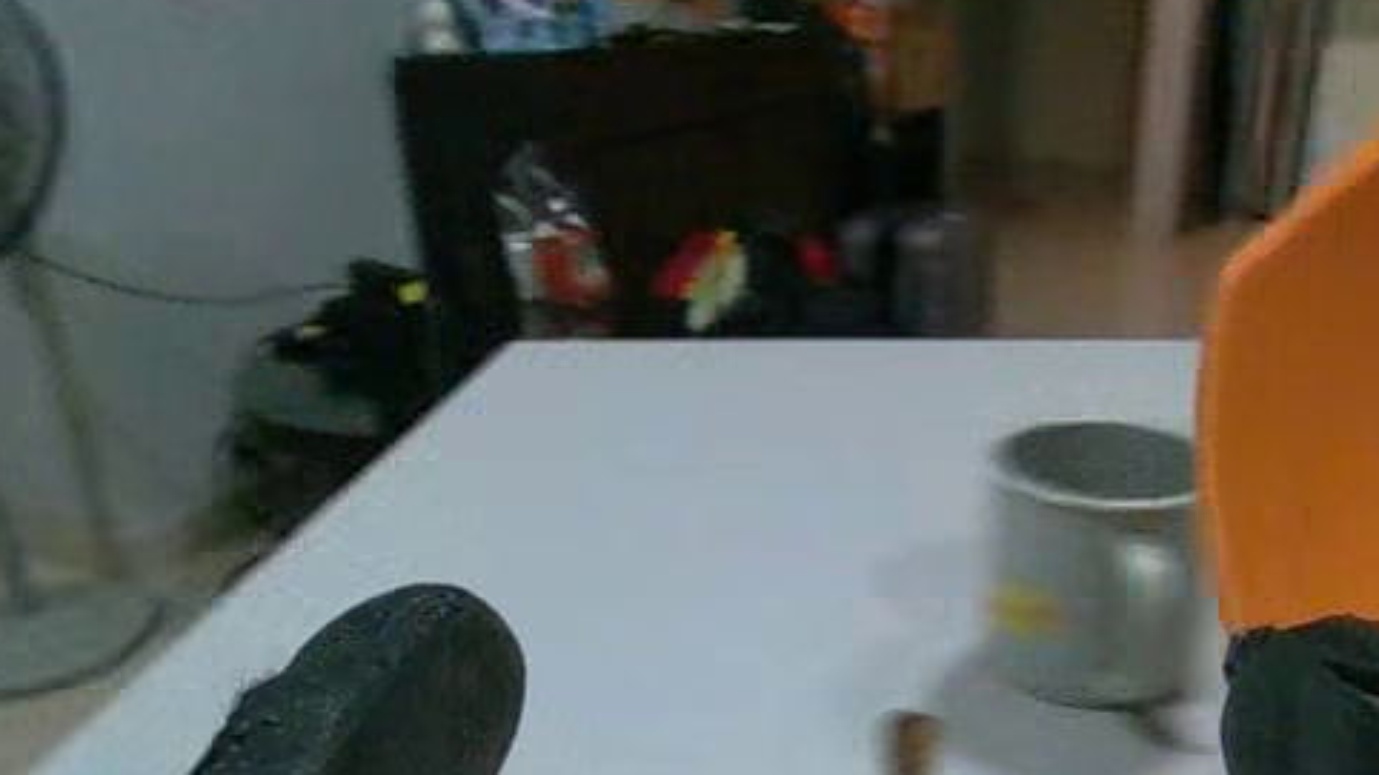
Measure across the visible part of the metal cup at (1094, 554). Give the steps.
Real span ≈ 10.2 cm
Edge pixels: (1094, 421), (1094, 707)
Span in the image = 707 - 421 = 286 px
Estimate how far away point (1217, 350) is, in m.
0.228
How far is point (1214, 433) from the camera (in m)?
0.228
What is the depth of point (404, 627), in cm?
8.7
